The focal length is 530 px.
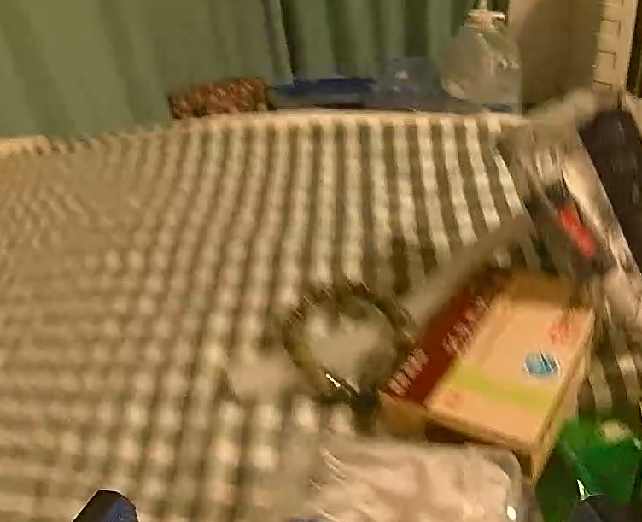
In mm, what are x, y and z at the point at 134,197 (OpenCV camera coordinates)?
(-147, -53, 400)

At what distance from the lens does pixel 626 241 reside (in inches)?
8.95

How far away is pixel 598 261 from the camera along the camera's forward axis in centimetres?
22.2

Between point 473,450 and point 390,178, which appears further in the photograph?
point 390,178

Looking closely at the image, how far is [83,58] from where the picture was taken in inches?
37.98

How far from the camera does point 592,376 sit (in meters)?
0.24

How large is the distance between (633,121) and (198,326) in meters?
0.26

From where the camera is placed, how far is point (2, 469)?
9.39 inches

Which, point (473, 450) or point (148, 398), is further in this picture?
point (148, 398)

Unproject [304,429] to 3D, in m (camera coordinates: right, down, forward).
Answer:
(-0.008, 0.080, 0.242)

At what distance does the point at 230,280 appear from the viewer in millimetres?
322

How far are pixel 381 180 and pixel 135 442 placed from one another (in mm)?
244

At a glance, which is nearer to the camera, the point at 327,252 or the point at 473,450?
the point at 473,450

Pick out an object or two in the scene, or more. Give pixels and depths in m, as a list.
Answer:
- checked cloth (32, 319): 0.322 m

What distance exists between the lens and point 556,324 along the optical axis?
22.7cm

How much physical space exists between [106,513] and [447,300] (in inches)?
8.17

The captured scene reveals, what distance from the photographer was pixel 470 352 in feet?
0.75

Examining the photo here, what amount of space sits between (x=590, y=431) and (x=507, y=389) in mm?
47
